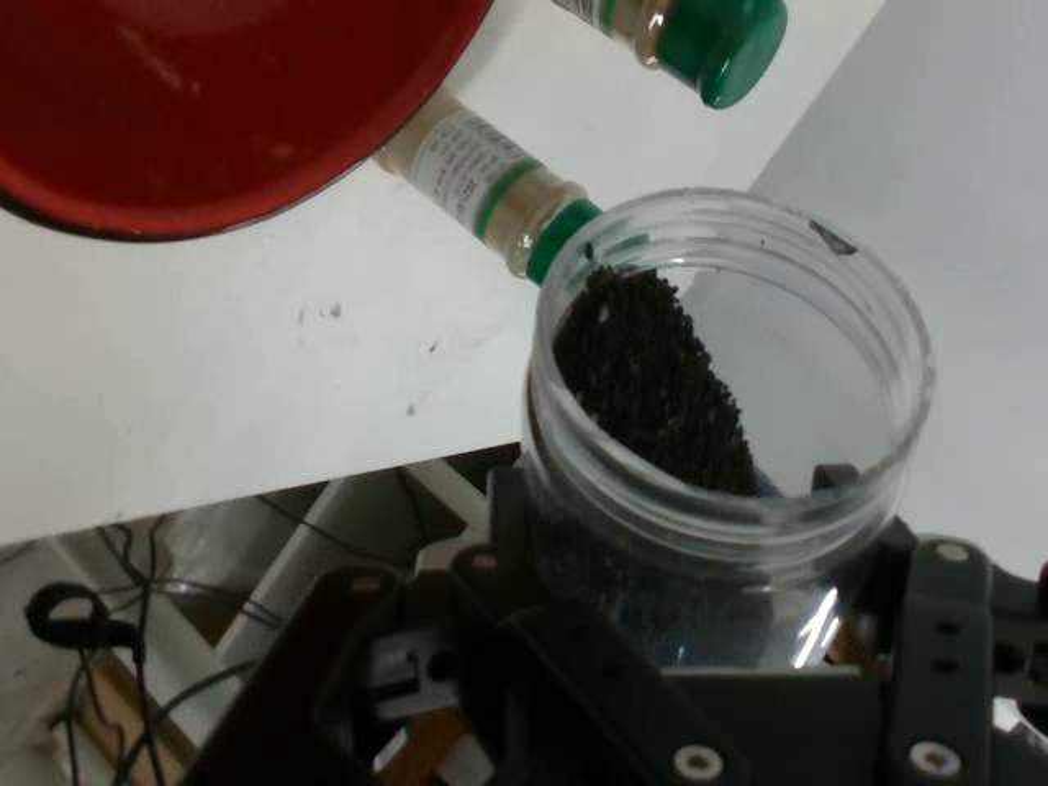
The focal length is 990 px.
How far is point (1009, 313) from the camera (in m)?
0.782
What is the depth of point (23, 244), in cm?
27.2
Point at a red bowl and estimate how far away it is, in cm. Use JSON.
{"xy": [166, 118], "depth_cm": 22.8}
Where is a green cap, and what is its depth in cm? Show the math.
Pixel: (718, 45)
Edge pixels: (657, 54), (775, 54)
Span in pixels = 775 - 657 = 118 px
Actual span ≈ 3.6 cm
Distance = focal length * actual span / span in pixels = 990 * 3.6 / 118 = 30.2 cm
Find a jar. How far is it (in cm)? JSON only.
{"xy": [708, 577], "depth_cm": 15.0}
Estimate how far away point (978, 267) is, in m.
0.785
